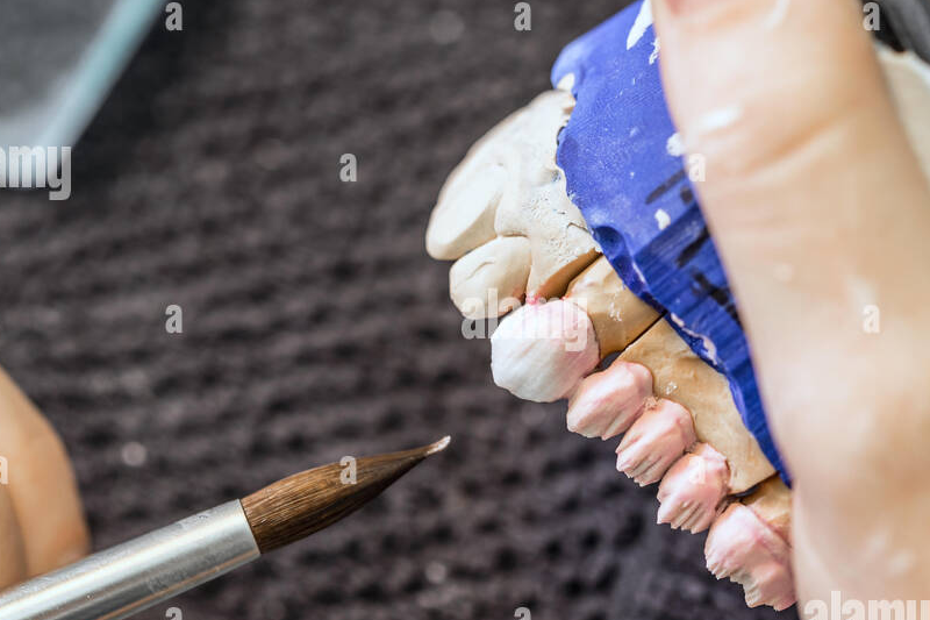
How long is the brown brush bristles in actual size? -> approx. 0.8 inches
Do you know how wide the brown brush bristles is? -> approx. 0.2 inches
